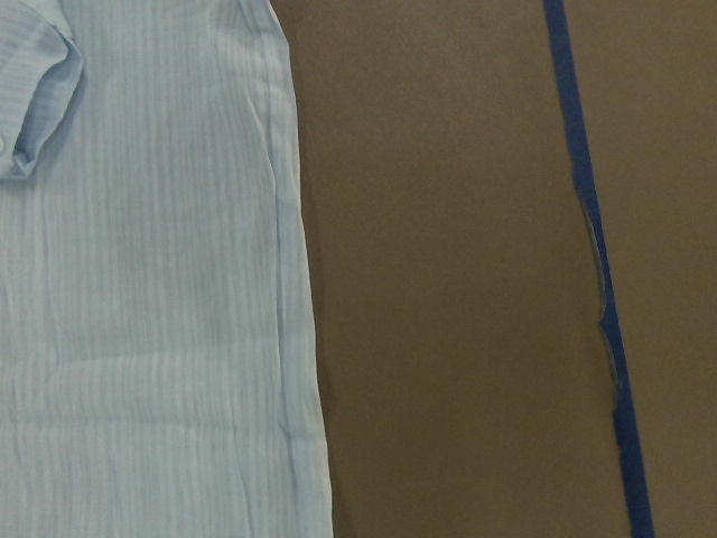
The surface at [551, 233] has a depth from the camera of 9 inches.
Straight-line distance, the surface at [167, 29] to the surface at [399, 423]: 9 inches.
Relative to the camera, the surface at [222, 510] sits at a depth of 9 inches.
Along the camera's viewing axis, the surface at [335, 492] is 9 inches out.
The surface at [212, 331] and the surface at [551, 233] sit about 6 inches from each other.
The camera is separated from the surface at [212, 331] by 9 inches.
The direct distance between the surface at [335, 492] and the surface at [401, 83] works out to 8 inches.
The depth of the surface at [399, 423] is 9 inches.
